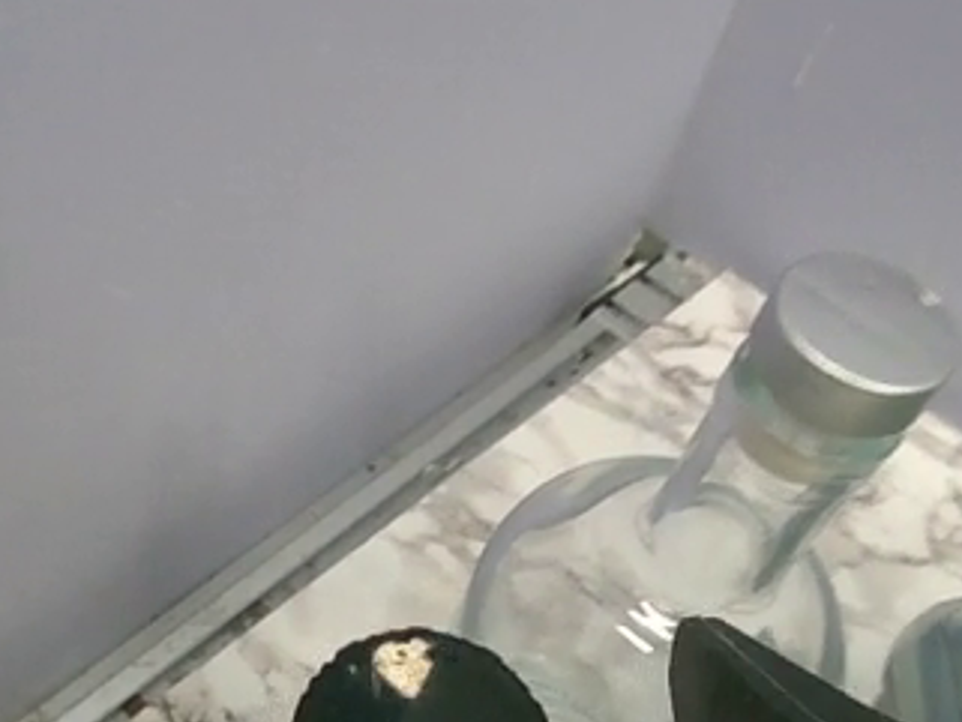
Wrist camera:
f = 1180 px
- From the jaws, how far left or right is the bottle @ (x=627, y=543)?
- Around 2.5 inches right.
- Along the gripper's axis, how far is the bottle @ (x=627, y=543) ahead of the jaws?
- 3.1 inches forward.
